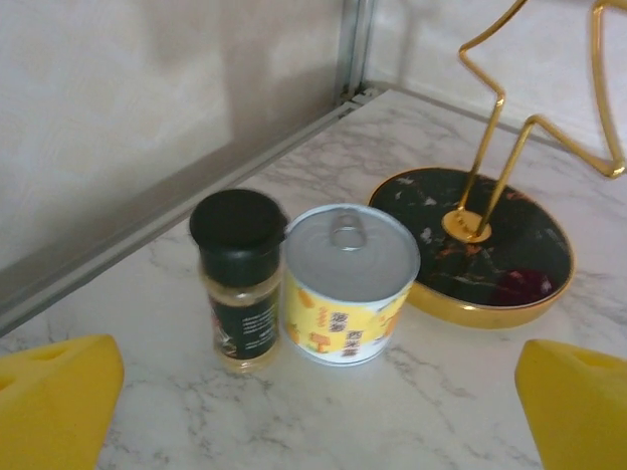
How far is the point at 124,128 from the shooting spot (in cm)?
31.1

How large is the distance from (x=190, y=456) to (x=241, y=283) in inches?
3.83

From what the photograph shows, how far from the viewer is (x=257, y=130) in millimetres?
446

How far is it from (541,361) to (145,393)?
19.9cm

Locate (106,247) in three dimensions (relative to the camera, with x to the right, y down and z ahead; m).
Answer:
(-0.157, 0.010, 0.296)

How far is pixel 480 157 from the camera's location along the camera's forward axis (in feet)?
0.922

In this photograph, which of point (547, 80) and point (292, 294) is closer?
point (292, 294)

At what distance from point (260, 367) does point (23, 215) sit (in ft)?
0.670

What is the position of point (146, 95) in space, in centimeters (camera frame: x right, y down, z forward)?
(-13.5, -11.2, 31.4)

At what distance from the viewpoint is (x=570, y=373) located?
0.080 m

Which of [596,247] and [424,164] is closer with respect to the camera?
[596,247]

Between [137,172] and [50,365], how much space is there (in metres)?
0.297

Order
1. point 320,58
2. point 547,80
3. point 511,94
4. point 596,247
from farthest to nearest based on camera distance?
point 320,58
point 511,94
point 547,80
point 596,247

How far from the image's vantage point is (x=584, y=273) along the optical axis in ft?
0.969

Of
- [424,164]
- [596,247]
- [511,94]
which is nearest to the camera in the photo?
[596,247]

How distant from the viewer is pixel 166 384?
0.716 ft

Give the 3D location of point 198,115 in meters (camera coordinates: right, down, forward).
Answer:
(-0.108, -0.112, 0.369)

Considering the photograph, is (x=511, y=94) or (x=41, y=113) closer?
(x=41, y=113)

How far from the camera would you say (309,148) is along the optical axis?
395mm

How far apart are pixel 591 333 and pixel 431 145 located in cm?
23.0

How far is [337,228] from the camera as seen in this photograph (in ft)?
0.738

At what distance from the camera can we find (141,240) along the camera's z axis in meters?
0.299

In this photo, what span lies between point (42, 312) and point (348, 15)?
45.0cm
